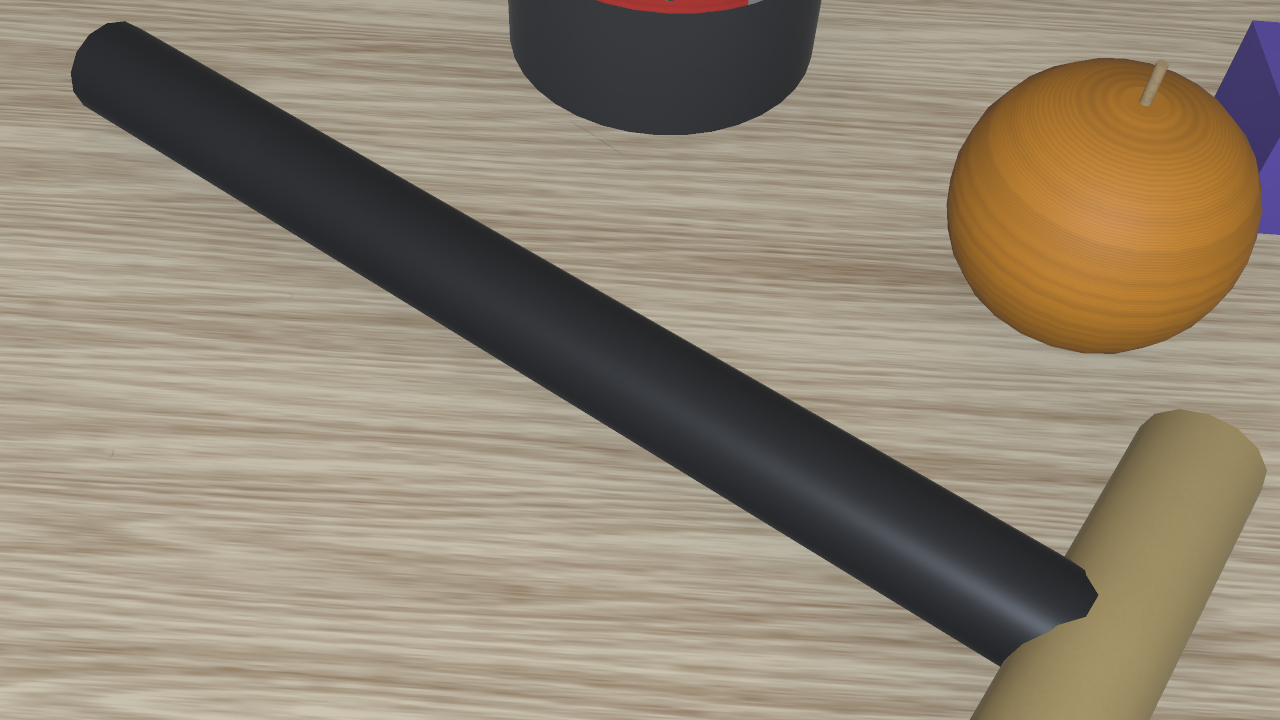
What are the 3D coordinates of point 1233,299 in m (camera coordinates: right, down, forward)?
(0.147, -0.015, 0.324)

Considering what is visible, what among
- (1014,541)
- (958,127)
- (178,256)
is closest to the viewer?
(1014,541)

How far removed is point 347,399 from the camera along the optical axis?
0.294 meters

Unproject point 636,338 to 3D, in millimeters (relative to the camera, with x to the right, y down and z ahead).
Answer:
(-1, -5, 276)

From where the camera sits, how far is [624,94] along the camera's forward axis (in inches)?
13.49

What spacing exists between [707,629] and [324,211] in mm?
129

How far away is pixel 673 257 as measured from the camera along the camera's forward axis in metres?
0.325

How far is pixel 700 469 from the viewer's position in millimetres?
269

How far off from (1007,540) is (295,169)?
0.179 metres

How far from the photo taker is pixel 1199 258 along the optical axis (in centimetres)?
26.9

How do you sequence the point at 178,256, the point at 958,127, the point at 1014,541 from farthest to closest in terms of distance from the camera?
the point at 958,127, the point at 178,256, the point at 1014,541

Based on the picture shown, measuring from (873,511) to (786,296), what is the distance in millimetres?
80

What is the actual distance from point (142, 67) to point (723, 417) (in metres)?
0.173

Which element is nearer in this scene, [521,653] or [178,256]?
[521,653]

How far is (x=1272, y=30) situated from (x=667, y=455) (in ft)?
0.634

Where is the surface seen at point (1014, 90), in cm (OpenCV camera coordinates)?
(8.4, -6.0, 29.1)

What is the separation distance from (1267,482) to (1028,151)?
0.093 meters

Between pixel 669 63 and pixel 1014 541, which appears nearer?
pixel 1014 541

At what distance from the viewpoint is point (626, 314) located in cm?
28.1

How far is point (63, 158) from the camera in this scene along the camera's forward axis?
33.8 centimetres

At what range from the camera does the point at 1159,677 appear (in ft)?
0.780

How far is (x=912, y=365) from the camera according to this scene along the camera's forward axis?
1.006 feet
